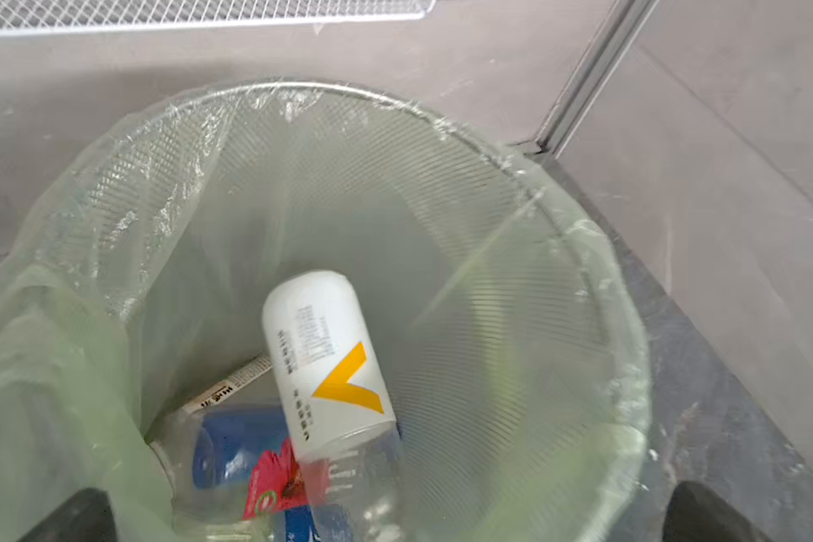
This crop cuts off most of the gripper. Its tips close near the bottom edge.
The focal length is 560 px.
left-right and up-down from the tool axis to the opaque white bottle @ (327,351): 3.7cm to the left / 15.1cm down.
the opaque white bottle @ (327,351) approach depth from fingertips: 21.7cm.
